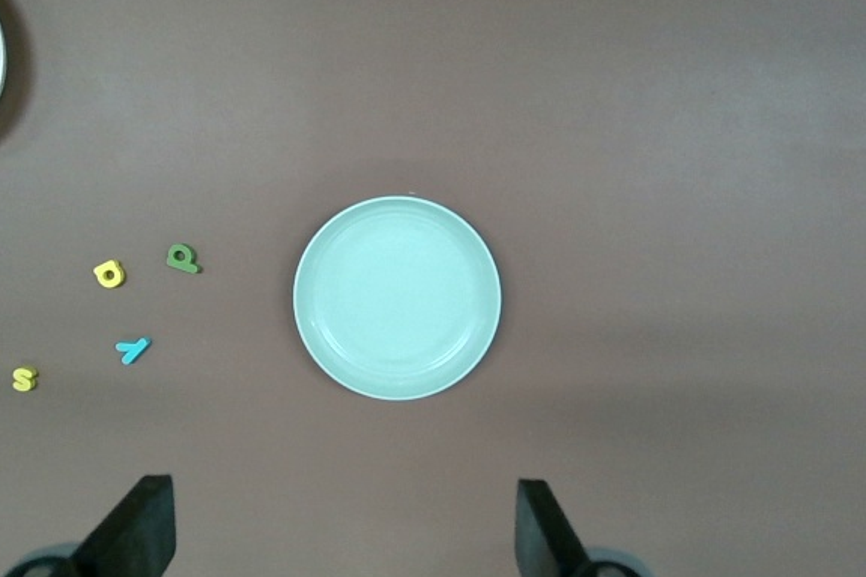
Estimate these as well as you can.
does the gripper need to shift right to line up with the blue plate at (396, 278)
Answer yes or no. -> yes
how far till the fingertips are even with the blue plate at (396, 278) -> 41.4 cm
